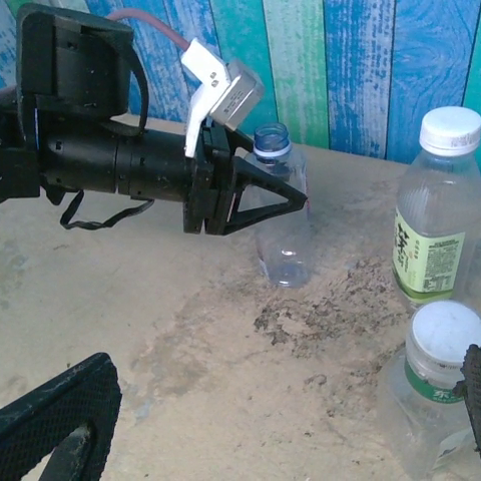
Question: If every pixel's x is replaced by the image width minus x, which side of the white cap at pixel x=451, y=129 does the blue-tinted bottle at pixel x=285, y=248 land on, right or left?
Options: left | right
Answer: right

Question: A gripper sweeps horizontally across the image from the right edge to the left edge. Which does it pass first, the blue-tinted bottle at pixel x=285, y=248 or the white cap at pixel x=451, y=129?
Options: the white cap | the blue-tinted bottle
Answer: the white cap

Question: Is the claim 'the blue-tinted bottle at pixel x=285, y=248 is nearer the camera than the white cap at pixel x=451, y=129' false?
Options: yes | no
Answer: yes

Question: If the image is covered over from the bottom upward, is the white cap at pixel x=451, y=129 hidden before the blue-tinted bottle at pixel x=285, y=248?
Options: no | yes
Answer: no

